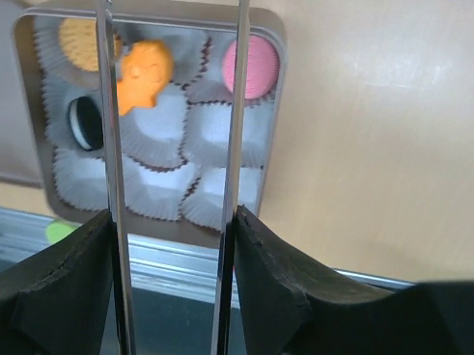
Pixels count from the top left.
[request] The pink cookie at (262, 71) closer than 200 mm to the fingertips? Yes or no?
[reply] yes
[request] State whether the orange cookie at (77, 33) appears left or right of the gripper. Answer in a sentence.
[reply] The answer is left.
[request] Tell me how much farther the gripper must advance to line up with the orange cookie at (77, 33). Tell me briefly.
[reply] Still 182 mm.
